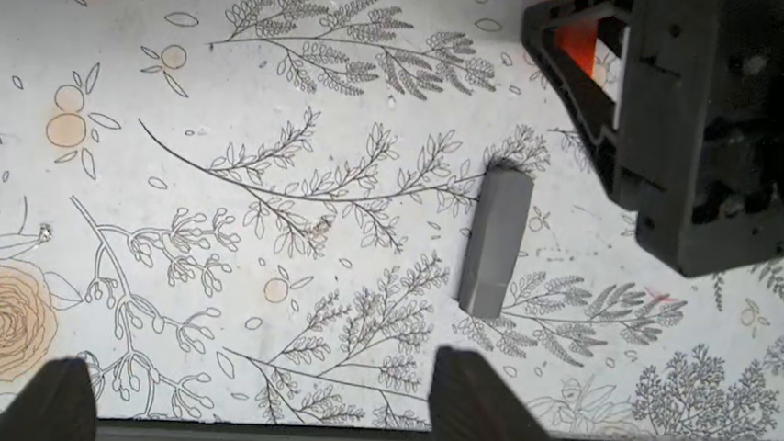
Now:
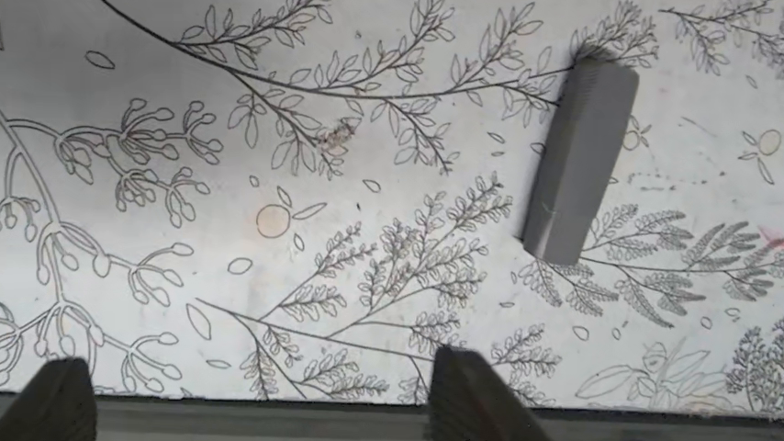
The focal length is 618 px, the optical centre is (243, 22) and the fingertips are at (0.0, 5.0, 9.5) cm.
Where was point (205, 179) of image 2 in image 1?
[228, 262]
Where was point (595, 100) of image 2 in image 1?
[501, 196]
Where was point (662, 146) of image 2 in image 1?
[560, 227]
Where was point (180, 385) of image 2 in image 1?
[213, 412]
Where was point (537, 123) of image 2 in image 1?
[463, 214]
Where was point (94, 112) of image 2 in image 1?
[153, 218]
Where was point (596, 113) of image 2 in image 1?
[502, 205]
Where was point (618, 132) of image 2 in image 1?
[522, 218]
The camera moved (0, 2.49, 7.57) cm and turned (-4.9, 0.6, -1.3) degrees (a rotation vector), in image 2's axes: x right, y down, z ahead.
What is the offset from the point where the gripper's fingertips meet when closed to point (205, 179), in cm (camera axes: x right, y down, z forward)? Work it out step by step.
Same point in image 1: (228, 262)
Lens distortion: small, but non-square pixels can throw off triangulation
Estimated depth: about 15.5 cm
Right of the camera: about -1.0 cm
Down from the camera: about 3.7 cm
Offset = (right, down, depth) - fingertips = (-1.0, 3.7, 15.5) - (0.0, 5.0, 9.5) = (-1.0, -1.3, 6.0) cm
If I closed now, would that point be between the fingertips? no
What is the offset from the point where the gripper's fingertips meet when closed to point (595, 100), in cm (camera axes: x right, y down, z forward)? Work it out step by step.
Same point in image 1: (501, 196)
Lens distortion: small
Corrected for the turn = (501, 196) rotated by (4.9, -0.6, 1.3) degrees = (485, 145)
Shift in x = 485 - 595 = -110 px
Pixels from centre = 485 - 243 = 242 px
Depth = (focal length * move right - pixels from centre * move ahead) / shift = (618 * 0 - 242 * 7.57) / (-110) = (0 - 1831.94) / (-110) = -1831.94 / (-110) = 16.7 cm
Right of the camera = (x - centre x) * depth / focal length = (595 - 243) * 16.7 / 618 = 9.5 cm
Down from the camera = (y - centre y) * depth / focal length = (100 - 22) * 16.7 / 618 = 2.1 cm
Offset = (right, down, depth) - fingertips = (9.5, 2.1, 16.7) - (0.0, 5.0, 9.5) = (9.5, -2.9, 7.2) cm
If I closed now, would that point be between the fingertips? no
